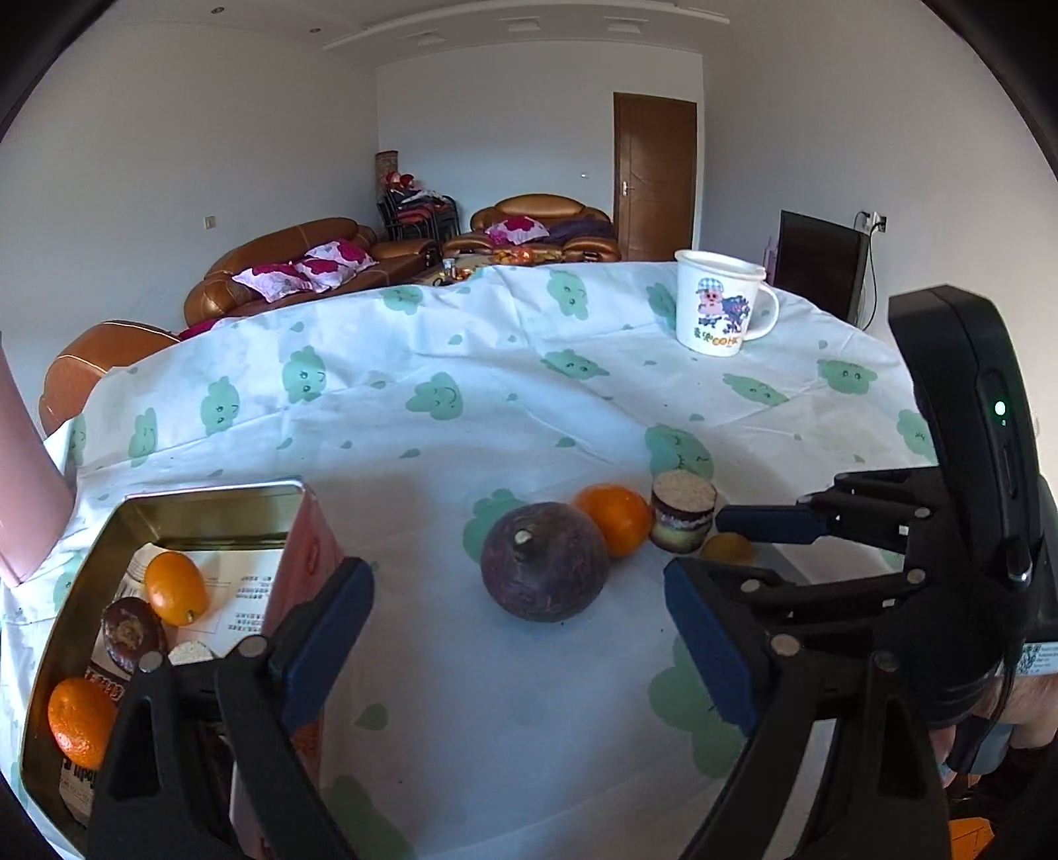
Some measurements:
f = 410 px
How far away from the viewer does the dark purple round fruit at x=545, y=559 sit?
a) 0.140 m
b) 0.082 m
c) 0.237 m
a) 0.140 m
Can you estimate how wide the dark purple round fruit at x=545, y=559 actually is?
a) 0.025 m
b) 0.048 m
b) 0.048 m
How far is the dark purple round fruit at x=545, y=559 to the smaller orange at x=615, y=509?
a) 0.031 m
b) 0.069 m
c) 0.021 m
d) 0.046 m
d) 0.046 m
